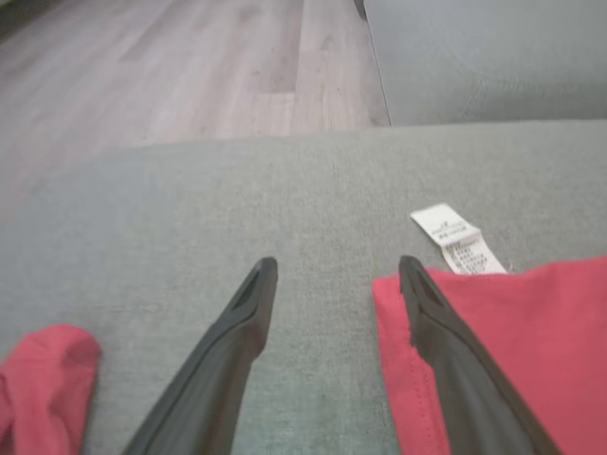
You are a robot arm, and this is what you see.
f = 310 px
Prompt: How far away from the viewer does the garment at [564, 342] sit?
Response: 13.1 cm.

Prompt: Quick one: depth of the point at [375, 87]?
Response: 100.9 cm.

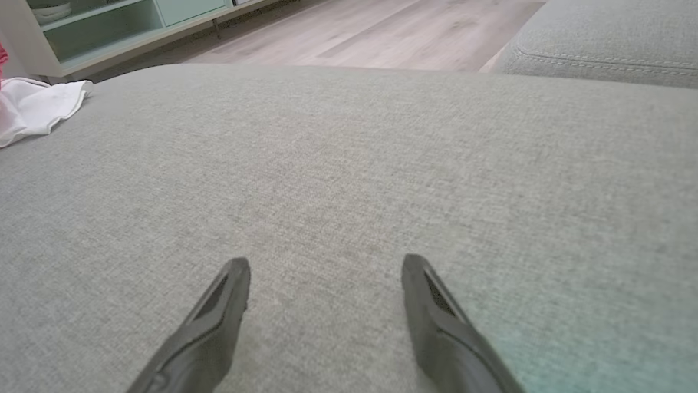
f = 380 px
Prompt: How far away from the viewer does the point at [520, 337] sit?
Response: 8.8 cm.

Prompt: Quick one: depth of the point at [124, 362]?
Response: 9.6 cm.

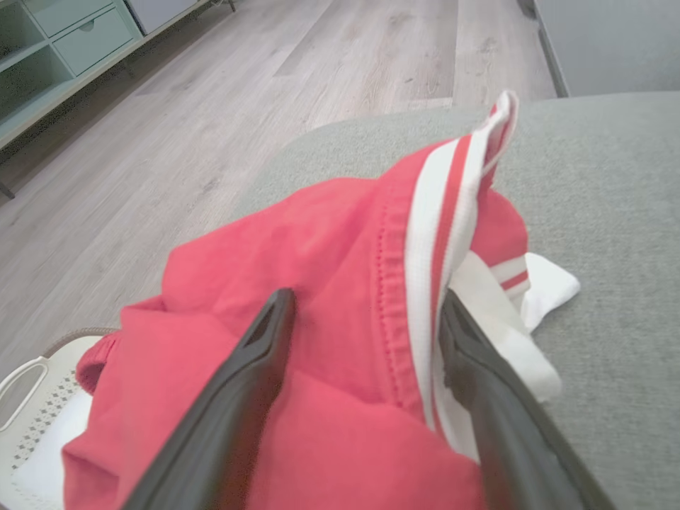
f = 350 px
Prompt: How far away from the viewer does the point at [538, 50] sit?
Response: 112.7 cm.

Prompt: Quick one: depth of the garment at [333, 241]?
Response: 10.5 cm.

